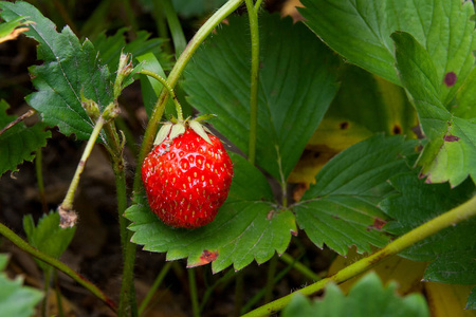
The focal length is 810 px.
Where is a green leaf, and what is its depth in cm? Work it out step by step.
Pixel: (225, 231)
Edges: (132, 240), (293, 217)
Size in pixels = √((293 - 132)² + (240 - 217)²) = 163 px
Actual size ≈ 5.3 cm
Distance = focal length · actual size / size in pixels = 810 · 5.3 / 163 = 26.3 cm
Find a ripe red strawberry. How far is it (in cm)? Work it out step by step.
Pixel: (186, 178)
Edges: (183, 227), (190, 123)
Size in pixels = √((190 - 183)² + (227 - 123)²) = 104 px
Actual size ≈ 3.2 cm
Distance = focal length · actual size / size in pixels = 810 · 3.2 / 104 = 24.9 cm
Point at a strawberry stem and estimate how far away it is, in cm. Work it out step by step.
Pixel: (81, 166)
Edges: (65, 209), (102, 116)
Size in pixels = √((102 - 65)² + (209 - 116)²) = 100 px
Actual size ≈ 2.7 cm
Distance = focal length · actual size / size in pixels = 810 · 2.7 / 100 = 21.9 cm
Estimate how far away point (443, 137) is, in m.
0.24
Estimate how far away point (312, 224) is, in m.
0.28
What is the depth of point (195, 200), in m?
0.24
